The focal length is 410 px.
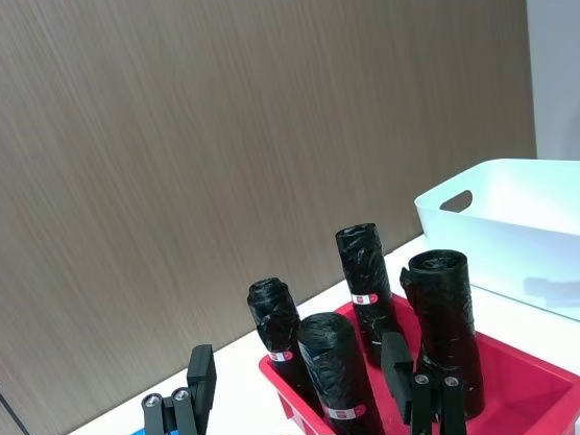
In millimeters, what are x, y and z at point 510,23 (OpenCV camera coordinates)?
(406, -358, 759)

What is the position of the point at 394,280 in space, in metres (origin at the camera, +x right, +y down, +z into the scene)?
(0.166, 0.099, 0.655)

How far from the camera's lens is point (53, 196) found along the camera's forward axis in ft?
1.538

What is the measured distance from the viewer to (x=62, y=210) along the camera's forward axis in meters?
0.475

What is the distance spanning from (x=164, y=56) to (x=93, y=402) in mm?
450

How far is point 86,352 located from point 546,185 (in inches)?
26.71

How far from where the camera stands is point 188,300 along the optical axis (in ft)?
1.855

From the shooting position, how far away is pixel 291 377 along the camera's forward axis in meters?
0.408

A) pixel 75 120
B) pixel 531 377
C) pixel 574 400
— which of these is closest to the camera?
pixel 574 400

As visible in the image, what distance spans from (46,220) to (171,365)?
0.839ft

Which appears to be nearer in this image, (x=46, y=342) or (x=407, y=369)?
(x=407, y=369)

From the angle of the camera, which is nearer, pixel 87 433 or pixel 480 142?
pixel 87 433

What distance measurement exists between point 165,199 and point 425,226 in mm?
362

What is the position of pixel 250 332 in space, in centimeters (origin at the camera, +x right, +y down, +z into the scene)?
(-6.0, 17.4, 62.2)

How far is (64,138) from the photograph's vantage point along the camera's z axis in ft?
1.526

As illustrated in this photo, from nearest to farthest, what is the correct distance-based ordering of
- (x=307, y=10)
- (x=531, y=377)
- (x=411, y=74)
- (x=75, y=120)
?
(x=531, y=377)
(x=75, y=120)
(x=307, y=10)
(x=411, y=74)

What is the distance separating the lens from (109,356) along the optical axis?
0.525 meters

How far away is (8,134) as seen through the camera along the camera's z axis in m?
0.440

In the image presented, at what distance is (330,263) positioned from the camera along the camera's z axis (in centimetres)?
66.9

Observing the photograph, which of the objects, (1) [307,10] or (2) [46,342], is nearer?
(2) [46,342]

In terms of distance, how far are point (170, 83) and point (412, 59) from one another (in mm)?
395

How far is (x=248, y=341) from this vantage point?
60.6 centimetres

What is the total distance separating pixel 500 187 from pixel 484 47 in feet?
0.872
